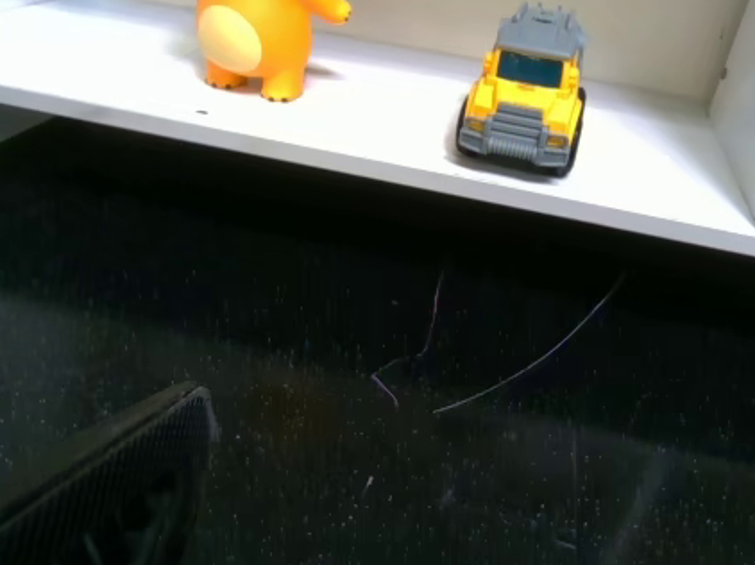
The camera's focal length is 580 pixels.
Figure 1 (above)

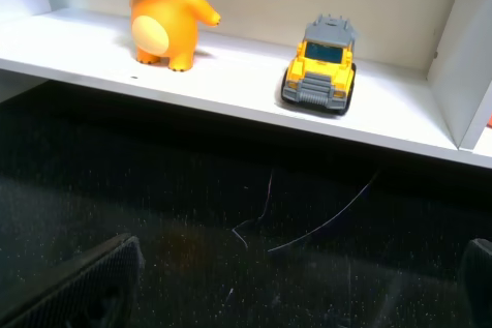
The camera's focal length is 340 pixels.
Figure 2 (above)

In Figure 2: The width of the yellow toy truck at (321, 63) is 2 inches.
